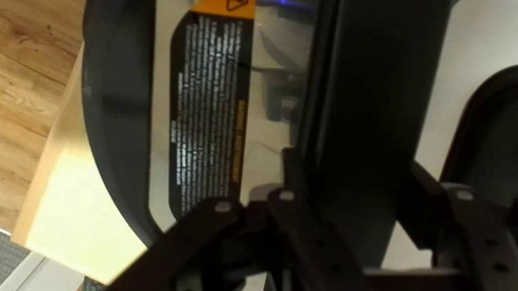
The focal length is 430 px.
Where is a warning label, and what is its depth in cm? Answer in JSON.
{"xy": [211, 42], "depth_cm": 18.0}
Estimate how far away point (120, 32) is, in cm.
18.7
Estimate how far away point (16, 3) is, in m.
1.260
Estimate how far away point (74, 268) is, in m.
0.585
